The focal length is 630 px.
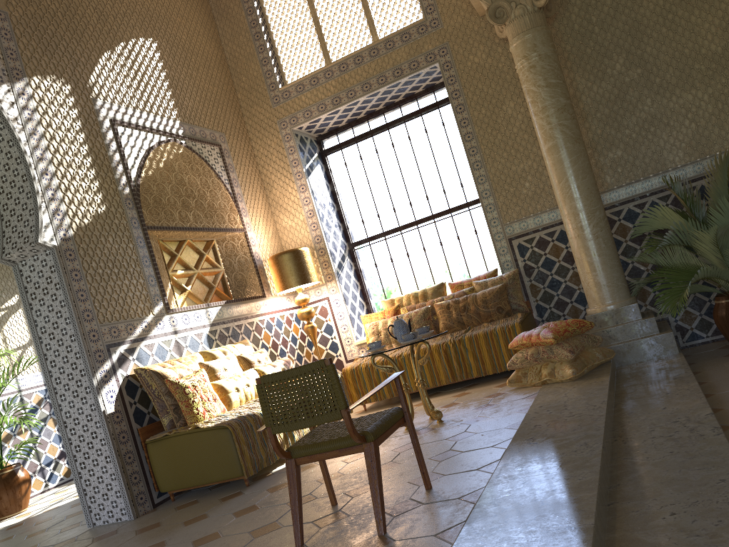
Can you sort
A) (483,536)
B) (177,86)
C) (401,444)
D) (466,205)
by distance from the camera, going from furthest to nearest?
(466,205)
(177,86)
(401,444)
(483,536)

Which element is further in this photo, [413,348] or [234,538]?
[413,348]

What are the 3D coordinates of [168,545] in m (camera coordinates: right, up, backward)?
(-1.67, -2.33, -5.28)

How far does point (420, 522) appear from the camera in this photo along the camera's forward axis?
4.06 metres

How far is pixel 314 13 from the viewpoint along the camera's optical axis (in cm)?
1136

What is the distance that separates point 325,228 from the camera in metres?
11.4

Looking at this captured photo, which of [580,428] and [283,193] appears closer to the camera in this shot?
[580,428]

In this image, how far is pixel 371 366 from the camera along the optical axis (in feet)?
31.4

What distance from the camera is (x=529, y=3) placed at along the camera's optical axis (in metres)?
8.88

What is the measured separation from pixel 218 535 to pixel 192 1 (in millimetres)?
9474

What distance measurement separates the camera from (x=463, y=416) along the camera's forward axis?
23.2 feet

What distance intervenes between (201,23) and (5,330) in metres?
6.66

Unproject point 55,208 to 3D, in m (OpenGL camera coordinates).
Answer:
(-3.46, 0.72, -7.14)

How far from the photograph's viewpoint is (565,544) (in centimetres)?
314

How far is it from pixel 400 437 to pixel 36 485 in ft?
26.1

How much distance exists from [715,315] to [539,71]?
13.0 feet

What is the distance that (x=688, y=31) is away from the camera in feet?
29.4

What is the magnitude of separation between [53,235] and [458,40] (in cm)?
669

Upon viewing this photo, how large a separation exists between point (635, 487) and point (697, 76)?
23.0 ft

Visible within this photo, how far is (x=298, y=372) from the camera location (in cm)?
424

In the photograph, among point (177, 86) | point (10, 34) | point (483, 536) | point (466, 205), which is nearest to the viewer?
point (483, 536)

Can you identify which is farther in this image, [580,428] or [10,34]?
[10,34]

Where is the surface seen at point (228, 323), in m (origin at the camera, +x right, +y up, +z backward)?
(-2.02, -0.75, -9.39)
